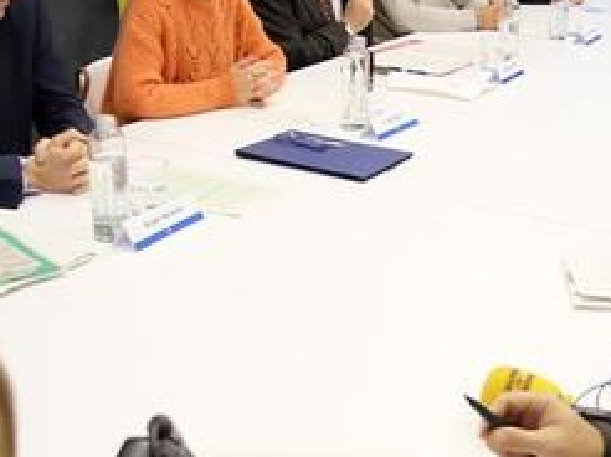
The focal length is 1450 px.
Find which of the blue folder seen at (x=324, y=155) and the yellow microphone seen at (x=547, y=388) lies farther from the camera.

The blue folder

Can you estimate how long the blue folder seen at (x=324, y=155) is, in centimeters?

34.8 cm

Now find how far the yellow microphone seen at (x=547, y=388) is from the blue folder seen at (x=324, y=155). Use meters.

1.107 m

